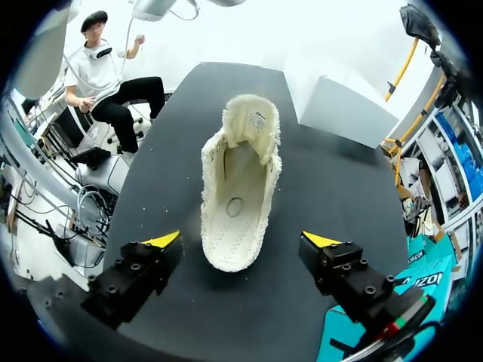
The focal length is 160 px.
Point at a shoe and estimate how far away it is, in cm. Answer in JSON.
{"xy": [238, 188], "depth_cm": 23.1}
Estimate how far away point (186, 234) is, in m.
0.207
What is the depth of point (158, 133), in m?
0.298
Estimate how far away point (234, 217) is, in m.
0.206
